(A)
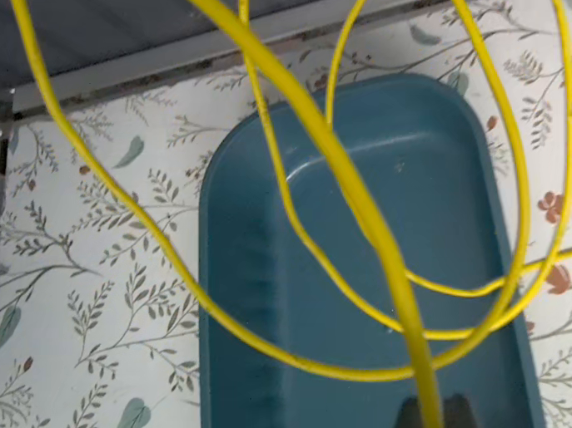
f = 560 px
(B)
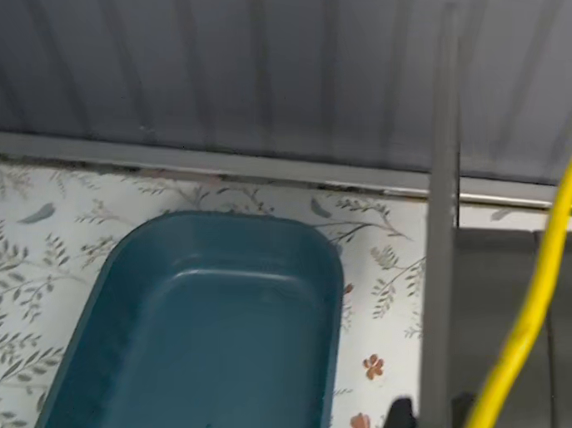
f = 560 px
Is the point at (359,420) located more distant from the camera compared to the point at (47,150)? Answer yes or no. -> no
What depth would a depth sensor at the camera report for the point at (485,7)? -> 0.392 meters
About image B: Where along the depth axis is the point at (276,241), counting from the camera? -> 0.460 meters
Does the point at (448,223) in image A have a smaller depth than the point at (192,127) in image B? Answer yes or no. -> yes
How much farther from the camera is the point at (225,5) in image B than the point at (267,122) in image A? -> 0.106 meters
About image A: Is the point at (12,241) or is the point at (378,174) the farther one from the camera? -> the point at (12,241)
